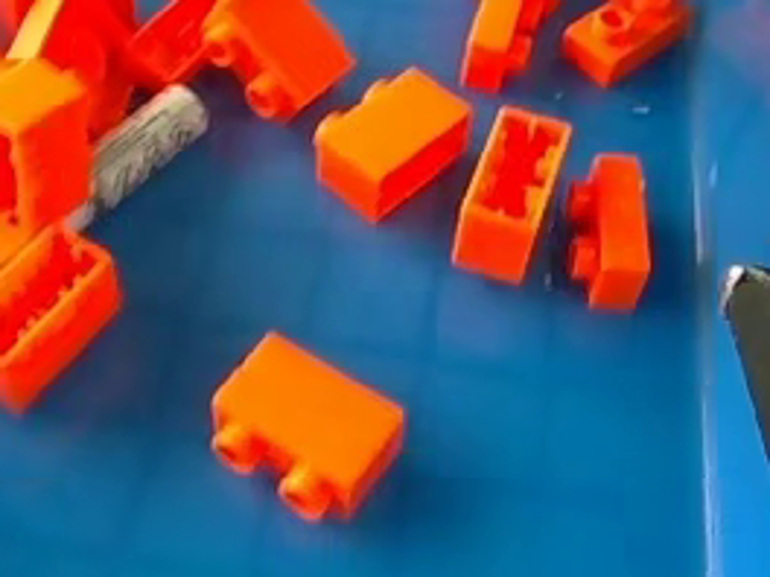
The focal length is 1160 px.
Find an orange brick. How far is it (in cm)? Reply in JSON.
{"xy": [383, 150], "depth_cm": 23.9}
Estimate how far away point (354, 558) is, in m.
0.201
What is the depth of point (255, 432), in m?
0.201
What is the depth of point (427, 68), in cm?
27.1
